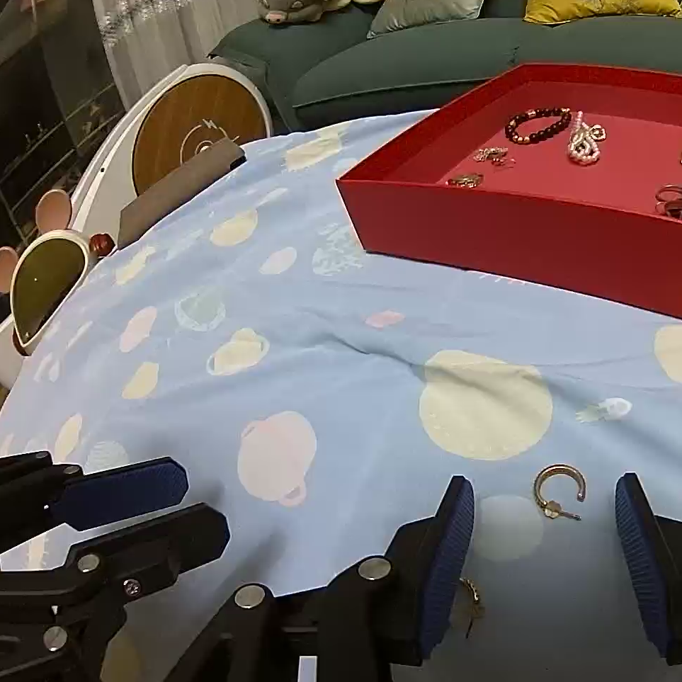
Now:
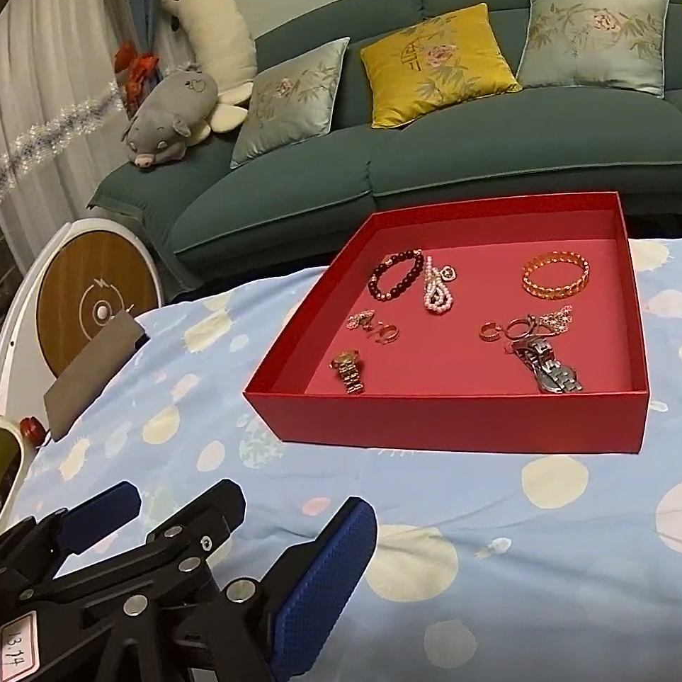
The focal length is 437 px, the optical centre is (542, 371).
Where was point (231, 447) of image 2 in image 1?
[305, 253]
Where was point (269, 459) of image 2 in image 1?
[345, 268]
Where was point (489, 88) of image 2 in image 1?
[652, 7]
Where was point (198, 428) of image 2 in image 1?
[274, 234]
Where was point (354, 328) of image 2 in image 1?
[482, 161]
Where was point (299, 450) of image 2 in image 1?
[385, 263]
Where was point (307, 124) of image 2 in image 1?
[455, 7]
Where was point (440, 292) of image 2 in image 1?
[587, 144]
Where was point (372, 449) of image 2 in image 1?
[474, 272]
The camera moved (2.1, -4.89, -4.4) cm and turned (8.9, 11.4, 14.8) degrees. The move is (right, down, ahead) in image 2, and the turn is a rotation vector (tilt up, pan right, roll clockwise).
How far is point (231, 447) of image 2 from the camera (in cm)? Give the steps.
Same point in image 1: (305, 253)
Lens distortion: too large to triangulate
Depth by eye ≈ 26.0 cm
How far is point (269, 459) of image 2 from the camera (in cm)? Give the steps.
Same point in image 1: (345, 268)
Lens distortion: too large to triangulate
Depth by eye ≈ 25.0 cm
